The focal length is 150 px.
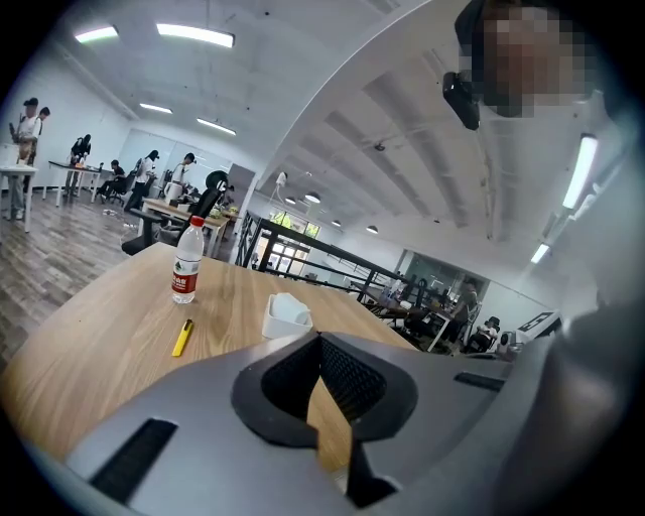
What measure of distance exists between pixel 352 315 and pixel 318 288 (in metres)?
0.281

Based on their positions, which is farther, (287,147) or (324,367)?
(287,147)

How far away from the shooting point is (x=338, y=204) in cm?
612.3

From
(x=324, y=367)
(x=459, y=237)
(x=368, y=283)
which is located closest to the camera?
(x=324, y=367)

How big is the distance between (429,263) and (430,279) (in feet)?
2.064

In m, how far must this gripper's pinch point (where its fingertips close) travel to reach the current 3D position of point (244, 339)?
0.312

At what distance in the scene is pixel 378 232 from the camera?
598.8 centimetres

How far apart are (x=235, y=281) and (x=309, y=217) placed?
549.9cm

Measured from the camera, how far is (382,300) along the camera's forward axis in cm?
145.5

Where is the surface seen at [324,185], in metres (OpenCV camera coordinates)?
(0.167, -2.793, 5.544)

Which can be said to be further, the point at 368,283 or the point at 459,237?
the point at 459,237

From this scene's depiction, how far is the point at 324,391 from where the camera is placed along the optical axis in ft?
0.861

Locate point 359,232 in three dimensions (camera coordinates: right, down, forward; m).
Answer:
(1.668, -1.088, 6.239)

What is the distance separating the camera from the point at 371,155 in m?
3.272

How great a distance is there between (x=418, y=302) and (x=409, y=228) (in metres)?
4.278

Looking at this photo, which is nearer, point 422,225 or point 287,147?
point 287,147

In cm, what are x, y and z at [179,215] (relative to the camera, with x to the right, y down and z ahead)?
(-144.4, -44.5, 121.4)

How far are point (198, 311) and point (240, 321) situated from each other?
4.49 inches

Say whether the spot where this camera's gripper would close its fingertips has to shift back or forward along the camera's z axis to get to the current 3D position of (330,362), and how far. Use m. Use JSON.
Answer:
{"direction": "back", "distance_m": 0.029}

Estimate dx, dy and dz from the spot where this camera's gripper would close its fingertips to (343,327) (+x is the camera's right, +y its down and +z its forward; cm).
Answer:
(8.8, 23.0, 47.8)

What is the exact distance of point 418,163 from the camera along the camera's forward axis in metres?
2.822

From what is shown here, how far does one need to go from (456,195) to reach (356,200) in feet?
11.588

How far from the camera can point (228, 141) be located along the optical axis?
3.759m

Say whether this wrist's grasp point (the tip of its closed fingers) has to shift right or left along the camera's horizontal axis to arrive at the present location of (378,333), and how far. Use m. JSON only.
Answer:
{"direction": "right", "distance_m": 0.275}

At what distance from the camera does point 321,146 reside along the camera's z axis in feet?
11.717

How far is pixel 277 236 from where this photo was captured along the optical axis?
4.120 feet

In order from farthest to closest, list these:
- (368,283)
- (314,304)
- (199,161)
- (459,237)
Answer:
(459,237)
(199,161)
(368,283)
(314,304)
